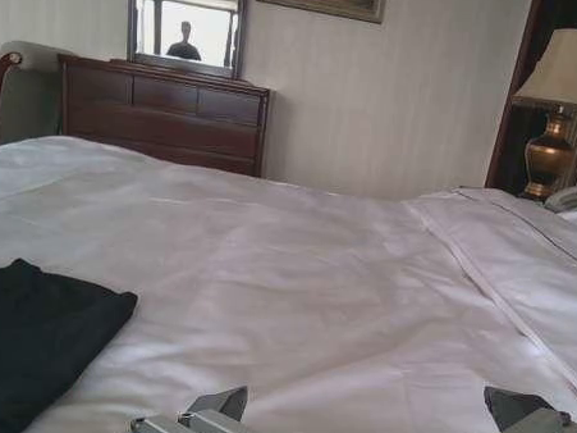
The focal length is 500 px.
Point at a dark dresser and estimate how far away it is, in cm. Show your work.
Location: (168, 114)
Edges: (63, 96), (264, 131)
Size in the image = √((264 − 63)² + (131 − 96)²) = 204 px
Real size ≈ 114.1 cm
Depth = focal length × real size ÷ size in the image = 500 × 114.1 ÷ 204 = 279.7 cm
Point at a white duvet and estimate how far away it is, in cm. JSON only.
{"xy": [365, 317], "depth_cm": 67.9}
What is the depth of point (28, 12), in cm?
307.1
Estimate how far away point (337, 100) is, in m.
3.38
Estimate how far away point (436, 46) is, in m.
3.30
